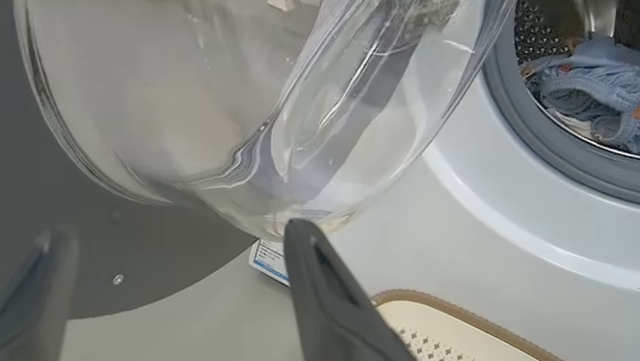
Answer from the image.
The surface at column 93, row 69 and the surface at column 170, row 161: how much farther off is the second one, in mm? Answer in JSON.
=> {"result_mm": 32}
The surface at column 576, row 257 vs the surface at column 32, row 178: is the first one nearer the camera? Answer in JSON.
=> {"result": false}
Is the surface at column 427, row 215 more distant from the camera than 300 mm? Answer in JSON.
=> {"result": true}
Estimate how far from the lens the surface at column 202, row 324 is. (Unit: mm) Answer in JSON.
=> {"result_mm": 605}
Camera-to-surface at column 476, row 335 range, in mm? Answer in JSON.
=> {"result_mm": 571}
